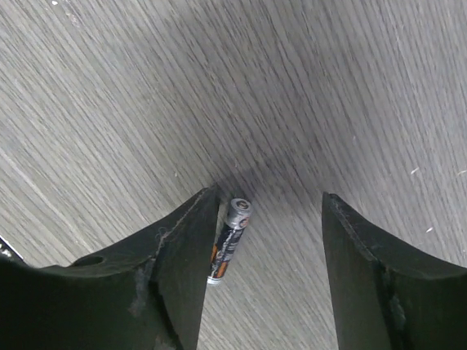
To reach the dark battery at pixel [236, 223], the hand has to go left.
